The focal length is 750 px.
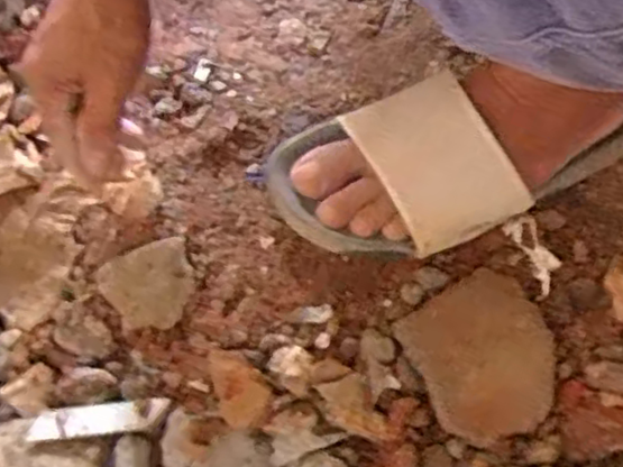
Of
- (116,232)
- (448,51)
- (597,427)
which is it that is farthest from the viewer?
(448,51)

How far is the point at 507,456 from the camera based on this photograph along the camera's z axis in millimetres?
440

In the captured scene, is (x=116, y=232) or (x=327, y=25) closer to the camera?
(x=116, y=232)

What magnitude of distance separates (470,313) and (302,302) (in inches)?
4.06

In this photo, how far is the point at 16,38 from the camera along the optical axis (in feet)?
1.83

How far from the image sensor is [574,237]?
1.591ft

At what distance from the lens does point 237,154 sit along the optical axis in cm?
51.2

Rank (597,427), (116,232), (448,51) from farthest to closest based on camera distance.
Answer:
1. (448,51)
2. (116,232)
3. (597,427)

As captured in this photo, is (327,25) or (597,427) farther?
(327,25)

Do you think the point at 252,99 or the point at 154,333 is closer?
the point at 154,333

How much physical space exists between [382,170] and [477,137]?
5.9cm

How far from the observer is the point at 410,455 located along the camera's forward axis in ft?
1.42

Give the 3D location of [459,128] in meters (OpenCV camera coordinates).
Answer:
(0.088, -0.063, 0.450)

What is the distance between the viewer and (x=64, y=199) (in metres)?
0.51

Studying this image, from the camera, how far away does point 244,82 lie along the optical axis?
53.8 cm

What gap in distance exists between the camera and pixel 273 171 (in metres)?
0.48

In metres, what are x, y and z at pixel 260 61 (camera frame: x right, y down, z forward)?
(-0.037, -0.126, 0.549)

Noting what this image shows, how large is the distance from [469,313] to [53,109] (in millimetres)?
271

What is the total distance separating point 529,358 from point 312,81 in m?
0.24

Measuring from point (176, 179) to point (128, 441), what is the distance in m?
0.17

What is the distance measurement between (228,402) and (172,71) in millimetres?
244

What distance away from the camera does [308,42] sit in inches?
21.84

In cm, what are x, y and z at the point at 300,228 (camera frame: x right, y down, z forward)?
(-0.7, -0.3, 45.8)
